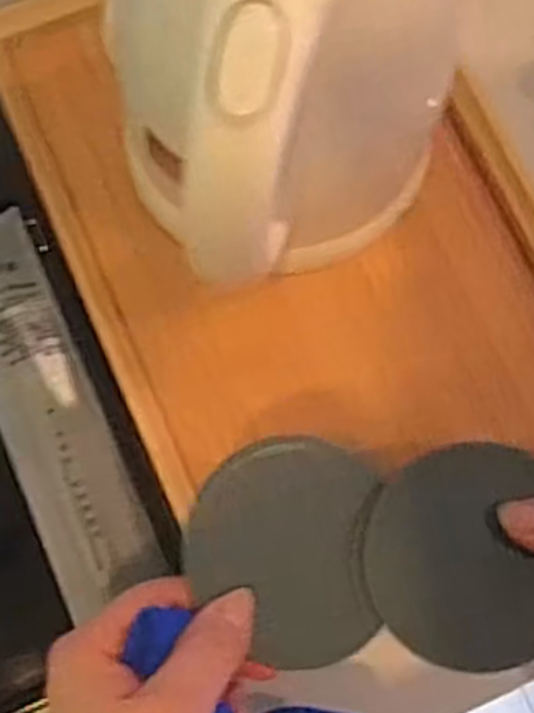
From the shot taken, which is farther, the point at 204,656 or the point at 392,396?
the point at 392,396

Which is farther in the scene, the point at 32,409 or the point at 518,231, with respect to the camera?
the point at 518,231

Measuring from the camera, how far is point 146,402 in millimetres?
449

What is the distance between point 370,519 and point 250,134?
13.7 centimetres

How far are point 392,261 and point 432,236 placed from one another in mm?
23

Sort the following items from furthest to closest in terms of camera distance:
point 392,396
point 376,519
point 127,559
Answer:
point 392,396 > point 127,559 > point 376,519

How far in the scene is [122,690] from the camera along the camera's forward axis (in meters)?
0.306

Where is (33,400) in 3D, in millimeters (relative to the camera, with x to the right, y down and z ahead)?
(-104, 20, 442)

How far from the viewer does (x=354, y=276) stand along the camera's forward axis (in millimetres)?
490

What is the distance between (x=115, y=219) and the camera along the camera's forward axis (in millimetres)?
490

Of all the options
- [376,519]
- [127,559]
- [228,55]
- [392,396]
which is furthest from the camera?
[392,396]

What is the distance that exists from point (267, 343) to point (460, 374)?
3.65 inches

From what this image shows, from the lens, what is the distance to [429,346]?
1.571 ft

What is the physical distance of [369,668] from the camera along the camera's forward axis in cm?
43.5

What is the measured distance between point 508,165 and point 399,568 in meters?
0.224

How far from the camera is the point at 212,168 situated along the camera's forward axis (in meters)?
0.315

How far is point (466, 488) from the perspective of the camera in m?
0.351

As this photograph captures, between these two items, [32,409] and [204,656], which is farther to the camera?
[32,409]

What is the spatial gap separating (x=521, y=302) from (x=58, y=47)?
261 mm

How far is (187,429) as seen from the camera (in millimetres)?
454

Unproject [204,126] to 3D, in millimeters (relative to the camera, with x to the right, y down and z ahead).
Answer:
(-19, -69, 310)

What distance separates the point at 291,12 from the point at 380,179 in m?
0.159

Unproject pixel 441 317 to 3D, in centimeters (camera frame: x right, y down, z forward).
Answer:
(8.4, -1.8, 48.2)
